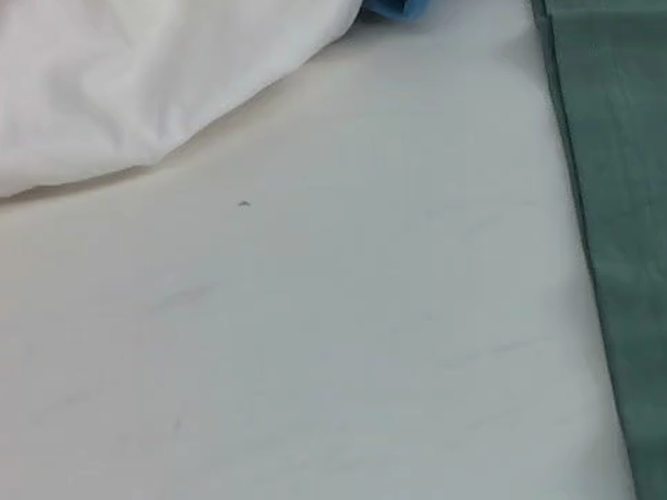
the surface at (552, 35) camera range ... 18.6 inches
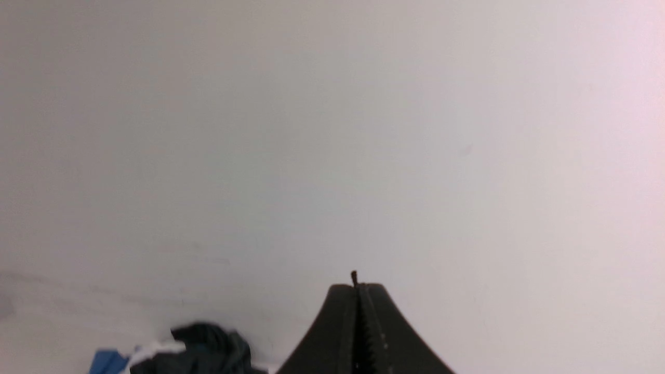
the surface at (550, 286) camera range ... 15.7 inches
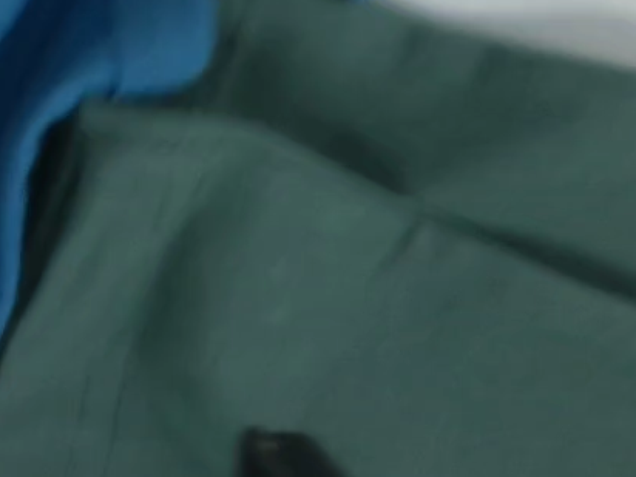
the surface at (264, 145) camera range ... 8.6 inches
